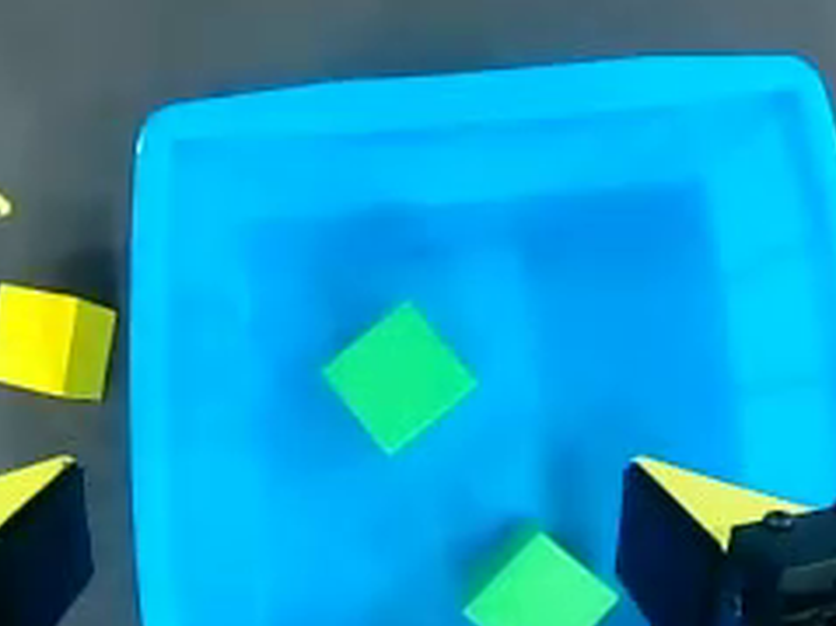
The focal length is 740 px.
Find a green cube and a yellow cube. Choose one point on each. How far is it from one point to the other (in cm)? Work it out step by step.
Green cube: pixel (400, 375), depth ≈ 18.3 cm
Yellow cube: pixel (50, 344), depth ≈ 20.2 cm
Difference across the image ≈ 10.3 cm
Depth difference = 20.2 − 18.3 = 1.9 cm
Distance = √(difference across the image² + depth difference²) = √(10.3² + 1.9²) = 10.5 cm
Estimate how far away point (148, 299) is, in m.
0.16
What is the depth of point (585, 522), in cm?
20.0
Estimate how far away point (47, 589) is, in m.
0.09
